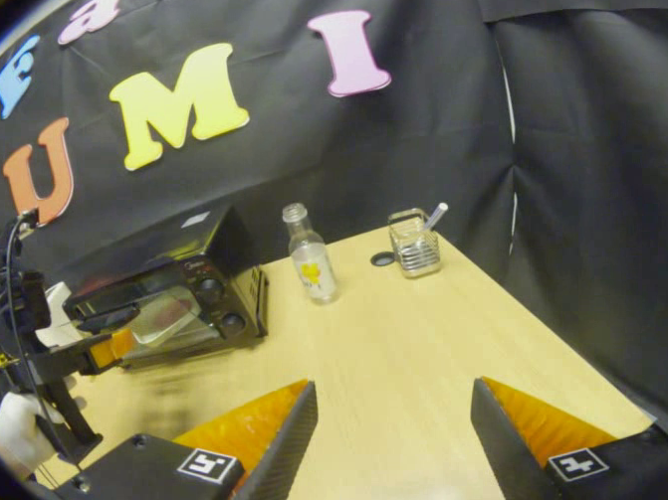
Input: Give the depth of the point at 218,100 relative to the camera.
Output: The point at 218,100 sits about 663 millimetres away.
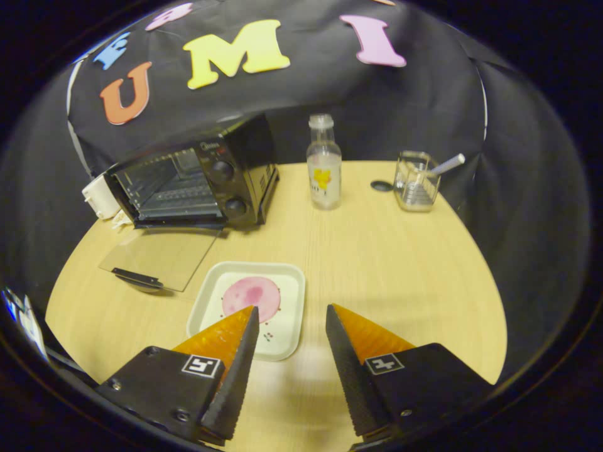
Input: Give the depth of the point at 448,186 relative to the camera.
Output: The point at 448,186 sits about 615 millimetres away.
